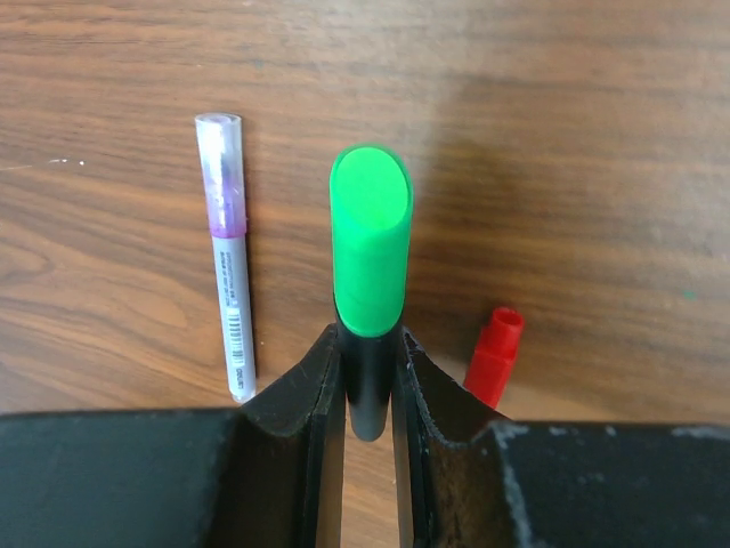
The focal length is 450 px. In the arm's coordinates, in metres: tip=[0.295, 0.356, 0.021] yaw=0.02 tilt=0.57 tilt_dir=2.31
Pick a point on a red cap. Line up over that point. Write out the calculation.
Red cap: at (493, 357)
Spot straight below the gripper: (379, 322)
Gap right in the image ≈ 0.041 m
Gap up in the image ≈ 0.003 m
Image right, in the arm's axes = (cos(yaw), sin(yaw)) = (cos(0.02), sin(0.02)) = (1.000, 0.020)
Image up, in the arm's axes = (-sin(yaw), cos(yaw)) = (-0.020, 1.000)
Move = gap right × image right + gap up × image up = 0.041 × (1.000, 0.020) + 0.003 × (-0.020, 1.000) = (0.041, 0.004) m
Target = tip + move = (0.295, 0.356) + (0.041, 0.004) = (0.336, 0.360) m
Length of the move = √(0.041² + 0.004²) = 0.041 m
Lined up to begin with (within 0.02 m)? 0.041 ≥ 0.02, so no
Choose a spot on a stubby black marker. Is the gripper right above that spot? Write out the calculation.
Stubby black marker: at (371, 257)
Spot straight below the gripper: (379, 322)
Gap right in the image ≈ 0.020 m
Gap up in the image ≈ 0.049 m
Image right, in the arm's axes = (cos(yaw), sin(yaw)) = (cos(0.02), sin(0.02)) = (1.000, 0.020)
Image up, in the arm's axes = (-sin(yaw), cos(yaw)) = (-0.020, 1.000)
Move = gap right × image right + gap up × image up = 0.020 × (1.000, 0.020) + 0.049 × (-0.020, 1.000) = (0.019, 0.049) m
Target = tip + move = (0.295, 0.356) + (0.019, 0.049) = (0.314, 0.405) m
Length of the move = √(0.019² + 0.049²) = 0.053 m
Lined up (within 0.02 m)? 0.053 ≥ 0.02, so no
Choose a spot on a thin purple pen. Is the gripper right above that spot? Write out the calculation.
Thin purple pen: at (229, 287)
Spot straight below the gripper: (379, 322)
Gap right in the image ≈ -0.053 m
Gap up in the image ≈ 0.009 m
Image right, in the arm's axes = (cos(yaw), sin(yaw)) = (cos(0.02), sin(0.02)) = (1.000, 0.020)
Image up, in the arm's axes = (-sin(yaw), cos(yaw)) = (-0.020, 1.000)
Move = gap right × image right + gap up × image up = -0.053 × (1.000, 0.020) + 0.009 × (-0.020, 1.000) = (-0.053, 0.008) m
Target = tip + move = (0.295, 0.356) + (-0.053, 0.008) = (0.242, 0.364) m
Length of the move = √((-0.053)² + 0.008²) = 0.054 m
Lined up (within 0.02 m)? 0.054 ≥ 0.02, so no
